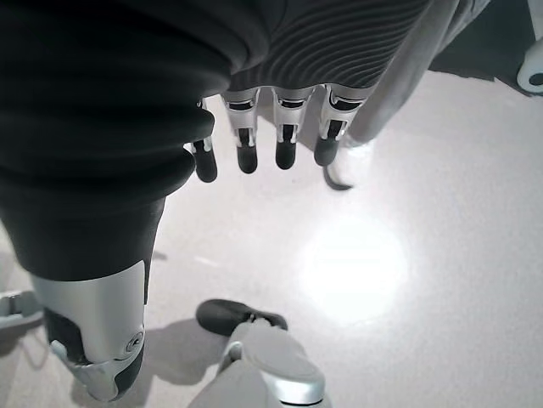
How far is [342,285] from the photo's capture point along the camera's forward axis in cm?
61.1

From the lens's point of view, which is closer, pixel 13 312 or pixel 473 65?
pixel 13 312

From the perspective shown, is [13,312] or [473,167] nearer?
[13,312]

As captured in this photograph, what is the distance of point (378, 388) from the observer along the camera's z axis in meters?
0.563

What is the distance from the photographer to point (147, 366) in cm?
56.7

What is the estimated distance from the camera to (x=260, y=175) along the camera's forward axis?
672 millimetres

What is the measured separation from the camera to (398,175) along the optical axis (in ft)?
2.220

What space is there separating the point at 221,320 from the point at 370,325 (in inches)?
13.05

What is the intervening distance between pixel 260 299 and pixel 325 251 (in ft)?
0.620

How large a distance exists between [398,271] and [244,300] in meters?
0.367

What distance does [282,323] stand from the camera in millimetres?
588

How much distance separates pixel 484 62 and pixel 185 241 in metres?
0.992

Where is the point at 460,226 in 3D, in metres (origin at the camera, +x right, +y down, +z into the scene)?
(0.476, 0.047, 0.646)

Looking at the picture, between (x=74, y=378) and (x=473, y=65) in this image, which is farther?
(x=473, y=65)

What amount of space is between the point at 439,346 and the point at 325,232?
0.347 metres

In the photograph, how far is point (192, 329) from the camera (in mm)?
587

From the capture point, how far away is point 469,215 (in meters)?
0.654

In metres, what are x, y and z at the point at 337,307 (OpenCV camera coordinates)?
(0.160, 0.228, 0.599)

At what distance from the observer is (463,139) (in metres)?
0.704

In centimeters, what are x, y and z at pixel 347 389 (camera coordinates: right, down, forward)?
(17.1, 38.7, 56.1)

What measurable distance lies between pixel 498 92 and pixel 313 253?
71.6 centimetres
